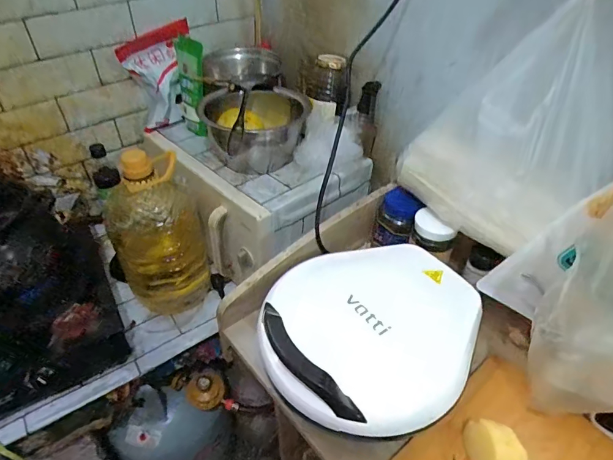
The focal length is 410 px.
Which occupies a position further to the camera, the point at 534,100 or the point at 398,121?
the point at 398,121

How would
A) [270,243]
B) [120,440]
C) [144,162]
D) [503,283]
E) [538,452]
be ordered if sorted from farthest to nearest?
[120,440], [270,243], [144,162], [503,283], [538,452]

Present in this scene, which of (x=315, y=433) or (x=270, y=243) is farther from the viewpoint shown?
(x=270, y=243)

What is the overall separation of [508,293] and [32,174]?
0.936 meters

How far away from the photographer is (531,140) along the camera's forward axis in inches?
20.53

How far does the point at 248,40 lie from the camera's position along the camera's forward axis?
1.003 meters

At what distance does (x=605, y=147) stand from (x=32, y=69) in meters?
0.953

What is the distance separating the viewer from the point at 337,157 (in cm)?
78.6

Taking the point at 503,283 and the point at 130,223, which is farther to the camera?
the point at 130,223

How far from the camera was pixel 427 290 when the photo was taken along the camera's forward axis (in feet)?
1.940

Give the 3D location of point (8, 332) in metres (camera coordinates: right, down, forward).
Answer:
(-0.537, 0.186, 0.705)

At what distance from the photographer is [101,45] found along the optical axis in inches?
32.68

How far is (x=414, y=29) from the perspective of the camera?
0.689m

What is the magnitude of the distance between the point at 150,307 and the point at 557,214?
0.727 meters

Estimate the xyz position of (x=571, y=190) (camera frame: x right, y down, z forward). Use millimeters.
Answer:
(306, -45, 503)

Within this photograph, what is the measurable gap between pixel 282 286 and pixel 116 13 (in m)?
0.666

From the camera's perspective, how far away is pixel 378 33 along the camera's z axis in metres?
0.750

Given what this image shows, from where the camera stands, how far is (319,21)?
0.890m

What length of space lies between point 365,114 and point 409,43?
15.2cm

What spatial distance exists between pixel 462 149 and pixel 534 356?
0.903ft

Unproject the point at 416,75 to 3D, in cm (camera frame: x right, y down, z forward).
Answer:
(18.2, -25.9, 71.6)

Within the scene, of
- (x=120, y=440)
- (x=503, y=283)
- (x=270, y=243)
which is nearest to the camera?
(x=503, y=283)

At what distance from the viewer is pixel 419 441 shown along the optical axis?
20.00 inches
